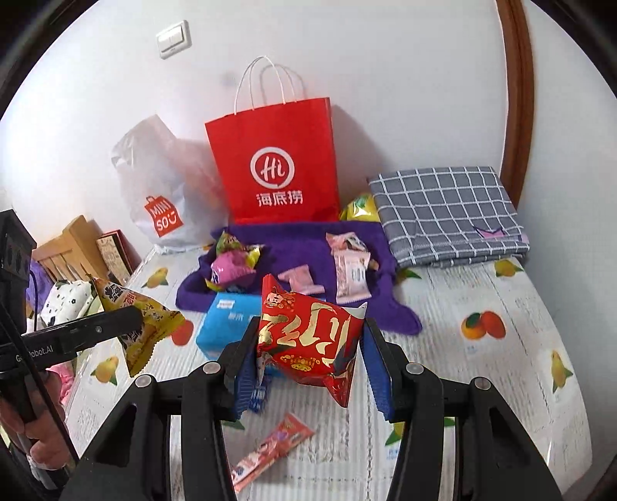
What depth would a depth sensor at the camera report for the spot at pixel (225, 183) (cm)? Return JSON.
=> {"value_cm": 43.7}
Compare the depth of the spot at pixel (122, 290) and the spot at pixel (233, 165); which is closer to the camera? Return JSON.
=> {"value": "spot at pixel (122, 290)"}
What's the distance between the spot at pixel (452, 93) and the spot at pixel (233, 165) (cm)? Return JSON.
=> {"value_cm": 50.0}
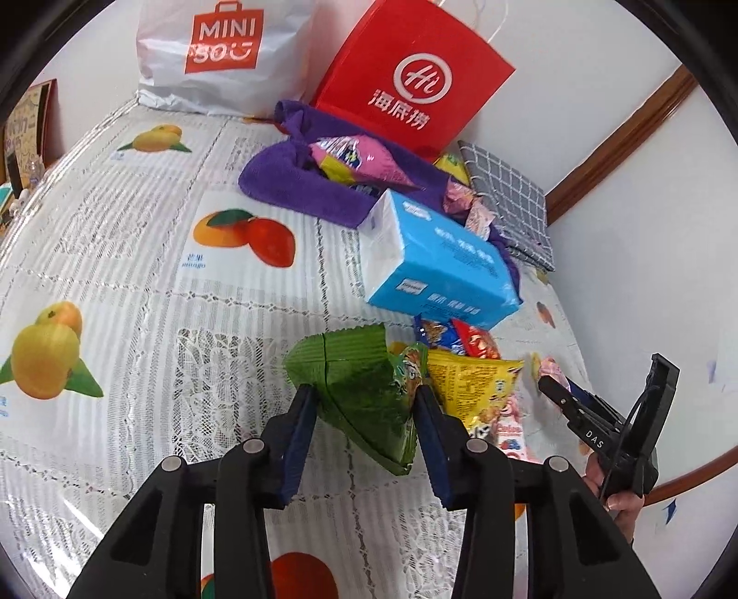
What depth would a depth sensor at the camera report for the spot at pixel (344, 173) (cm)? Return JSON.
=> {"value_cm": 24.1}
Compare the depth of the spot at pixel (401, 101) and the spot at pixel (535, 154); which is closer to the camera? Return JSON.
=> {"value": "spot at pixel (401, 101)"}
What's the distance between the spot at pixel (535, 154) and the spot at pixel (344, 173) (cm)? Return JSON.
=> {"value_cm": 59.5}
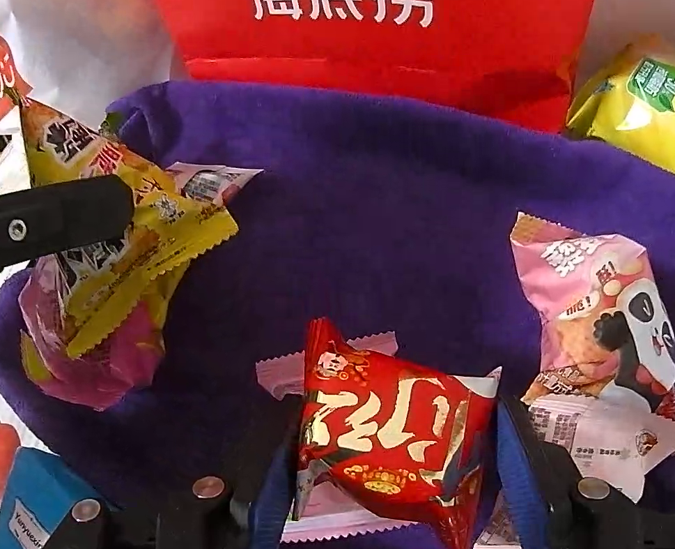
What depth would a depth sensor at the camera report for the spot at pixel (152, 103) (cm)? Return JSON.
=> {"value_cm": 24.0}
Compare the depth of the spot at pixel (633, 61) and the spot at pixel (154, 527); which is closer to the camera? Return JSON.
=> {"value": "spot at pixel (154, 527)"}
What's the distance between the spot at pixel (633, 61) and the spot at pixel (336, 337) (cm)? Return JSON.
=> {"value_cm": 21.3}
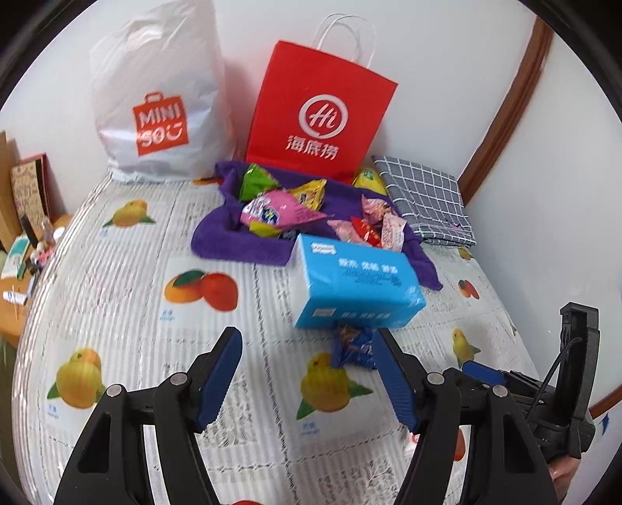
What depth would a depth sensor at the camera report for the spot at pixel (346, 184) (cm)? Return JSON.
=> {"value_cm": 45.6}
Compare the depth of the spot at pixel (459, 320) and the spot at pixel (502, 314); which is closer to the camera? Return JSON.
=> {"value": "spot at pixel (459, 320)"}
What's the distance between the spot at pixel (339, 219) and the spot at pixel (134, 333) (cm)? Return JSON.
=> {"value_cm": 35.7}
